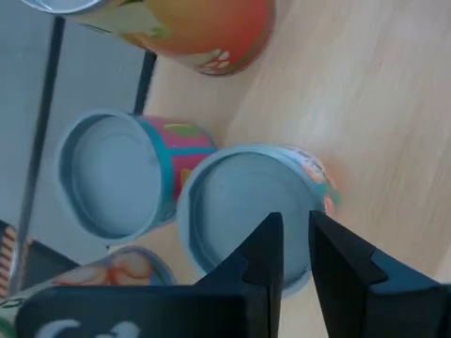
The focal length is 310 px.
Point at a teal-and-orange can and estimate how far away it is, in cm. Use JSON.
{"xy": [130, 155], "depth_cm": 14.5}
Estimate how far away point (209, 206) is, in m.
0.13
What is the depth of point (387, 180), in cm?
16.0
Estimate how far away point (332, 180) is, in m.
0.17
